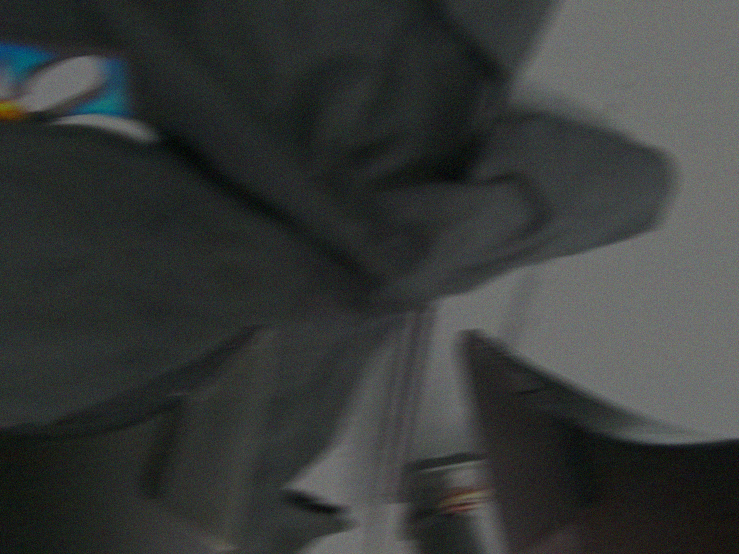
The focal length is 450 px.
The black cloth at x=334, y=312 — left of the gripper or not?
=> Yes
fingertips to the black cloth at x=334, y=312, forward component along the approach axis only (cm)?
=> 5.4 cm
